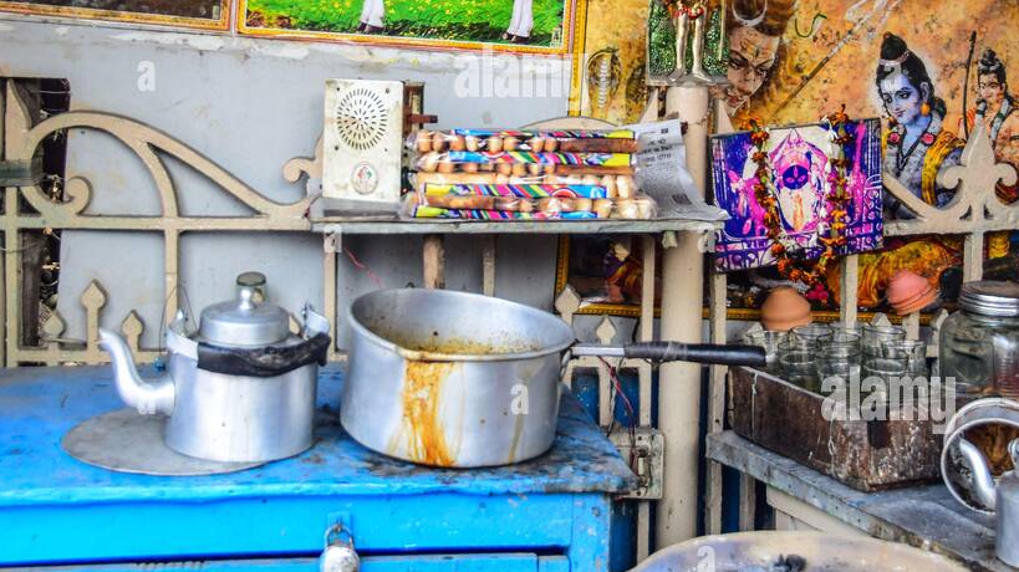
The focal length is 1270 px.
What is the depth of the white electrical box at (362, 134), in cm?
340.2
